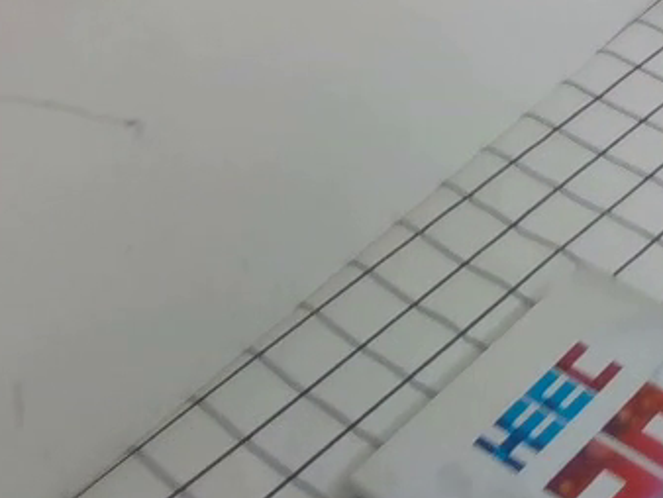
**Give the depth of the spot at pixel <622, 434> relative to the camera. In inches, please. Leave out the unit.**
25.8

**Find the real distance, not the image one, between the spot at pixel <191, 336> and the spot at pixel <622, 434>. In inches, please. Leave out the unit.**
9.9

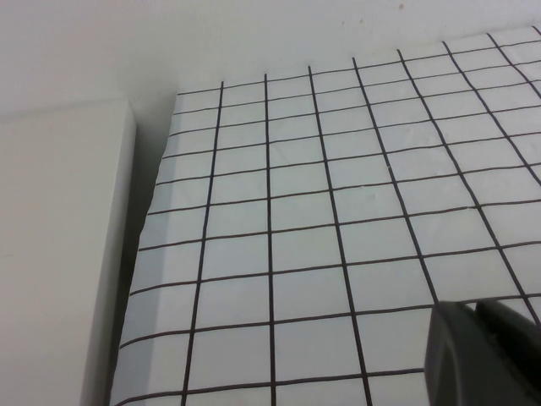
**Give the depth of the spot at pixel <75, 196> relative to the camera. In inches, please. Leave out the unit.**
18.6

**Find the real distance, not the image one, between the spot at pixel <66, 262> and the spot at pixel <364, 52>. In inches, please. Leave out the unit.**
15.4

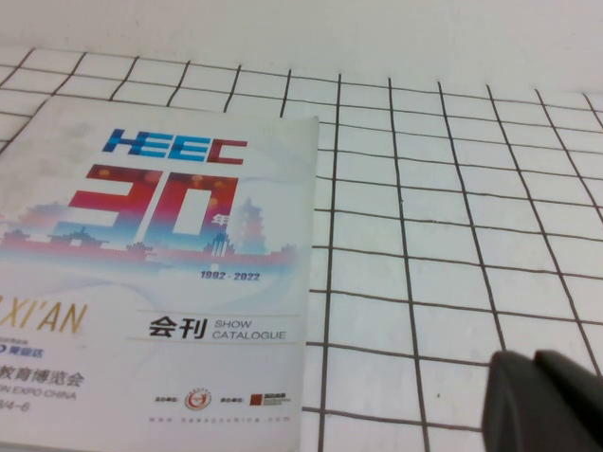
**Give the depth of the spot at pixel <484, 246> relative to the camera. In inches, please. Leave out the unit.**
14.7

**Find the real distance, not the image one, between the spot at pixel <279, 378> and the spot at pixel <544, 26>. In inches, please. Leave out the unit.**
16.3

